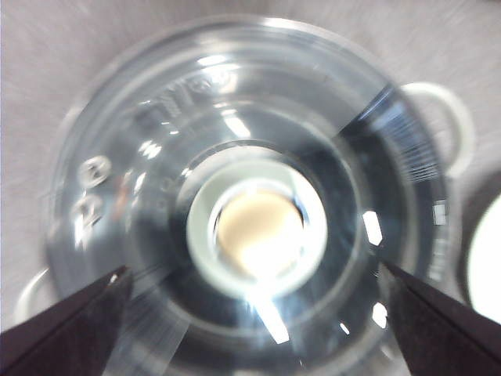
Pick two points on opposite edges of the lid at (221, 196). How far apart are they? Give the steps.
Physical span ≈ 23.6 cm
Endpoints: (48, 196), (445, 196)
Apparent span = 445 − 48 = 397 px
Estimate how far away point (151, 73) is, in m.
0.21
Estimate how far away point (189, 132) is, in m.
0.28
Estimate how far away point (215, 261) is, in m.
0.18
